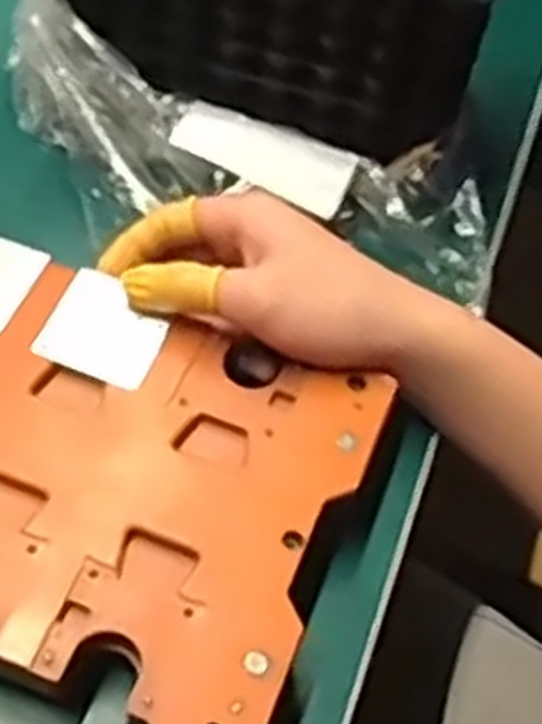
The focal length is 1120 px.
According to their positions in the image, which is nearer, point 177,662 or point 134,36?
point 177,662

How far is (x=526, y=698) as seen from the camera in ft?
1.940

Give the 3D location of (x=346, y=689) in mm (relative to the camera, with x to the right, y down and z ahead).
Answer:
(27, 118, 405)

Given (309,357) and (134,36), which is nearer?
(309,357)

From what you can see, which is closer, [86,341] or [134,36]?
[86,341]

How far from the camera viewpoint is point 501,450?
45.5cm

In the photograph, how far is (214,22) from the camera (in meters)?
0.507

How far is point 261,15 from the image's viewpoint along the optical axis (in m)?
0.497

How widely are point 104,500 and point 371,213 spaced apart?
0.202m

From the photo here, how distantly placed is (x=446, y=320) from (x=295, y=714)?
0.162m

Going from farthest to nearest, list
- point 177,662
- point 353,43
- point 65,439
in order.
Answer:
point 353,43 → point 65,439 → point 177,662

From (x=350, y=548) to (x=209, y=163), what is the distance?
0.184 metres

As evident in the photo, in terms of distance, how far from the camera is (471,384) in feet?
1.468

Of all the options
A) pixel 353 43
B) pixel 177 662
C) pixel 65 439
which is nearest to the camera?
pixel 177 662

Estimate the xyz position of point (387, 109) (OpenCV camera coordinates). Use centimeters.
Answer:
(5.4, -11.6, 52.1)

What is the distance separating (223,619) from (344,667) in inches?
2.11

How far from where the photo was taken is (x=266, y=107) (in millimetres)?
538

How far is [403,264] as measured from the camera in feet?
1.724

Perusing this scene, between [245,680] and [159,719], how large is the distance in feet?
0.101

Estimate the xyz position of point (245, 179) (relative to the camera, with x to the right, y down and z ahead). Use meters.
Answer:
(-0.012, -0.082, 0.504)

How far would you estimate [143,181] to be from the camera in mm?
533

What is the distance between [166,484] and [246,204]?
122mm

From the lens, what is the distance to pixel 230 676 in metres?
0.373
